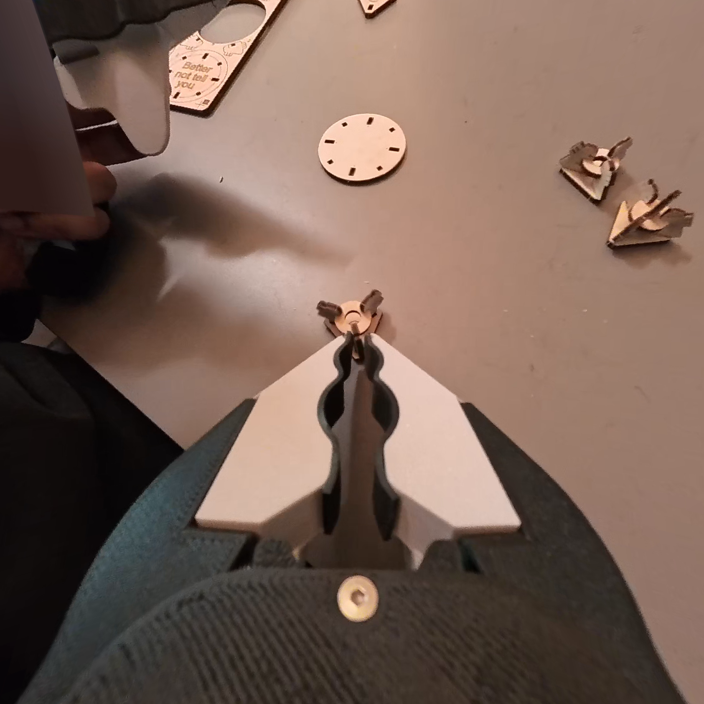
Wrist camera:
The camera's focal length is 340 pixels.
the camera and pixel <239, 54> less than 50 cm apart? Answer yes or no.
yes
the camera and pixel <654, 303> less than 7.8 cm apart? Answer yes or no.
no
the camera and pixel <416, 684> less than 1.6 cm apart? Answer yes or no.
no
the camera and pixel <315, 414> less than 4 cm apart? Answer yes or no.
no
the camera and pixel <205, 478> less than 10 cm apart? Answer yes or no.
yes
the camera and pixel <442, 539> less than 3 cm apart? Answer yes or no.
no
